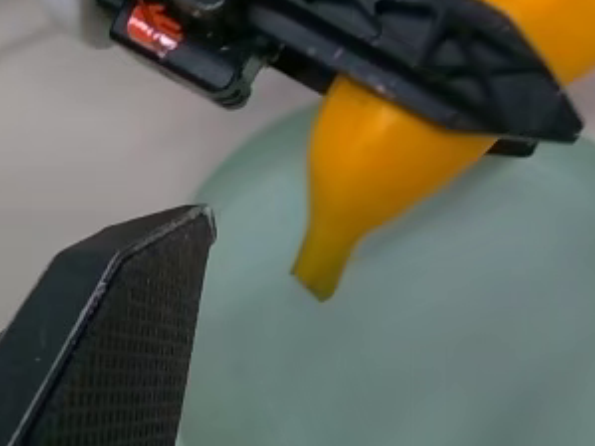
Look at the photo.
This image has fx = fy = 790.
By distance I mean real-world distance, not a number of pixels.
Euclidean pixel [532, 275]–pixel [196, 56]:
163 mm
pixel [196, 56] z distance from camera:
169 mm
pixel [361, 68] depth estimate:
167 mm
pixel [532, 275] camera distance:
280 mm
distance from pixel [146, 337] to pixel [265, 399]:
170 mm
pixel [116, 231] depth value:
91 mm
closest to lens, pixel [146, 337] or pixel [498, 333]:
pixel [146, 337]
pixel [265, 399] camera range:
247 mm
